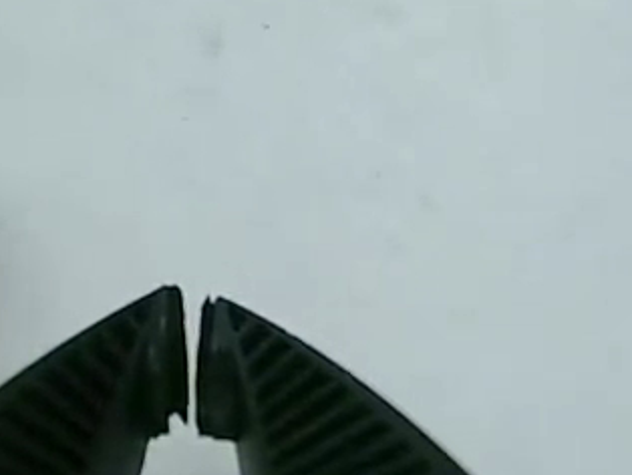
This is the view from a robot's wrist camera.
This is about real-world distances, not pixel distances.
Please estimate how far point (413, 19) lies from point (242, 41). I'd say 3.6 centimeters.
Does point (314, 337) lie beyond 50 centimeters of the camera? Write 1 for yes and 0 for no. 0
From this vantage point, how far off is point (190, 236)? Point (190, 236) sits about 19.4 centimeters away.
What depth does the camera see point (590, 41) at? The depth is 19.5 centimeters.
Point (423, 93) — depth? Estimated at 19.3 centimeters.
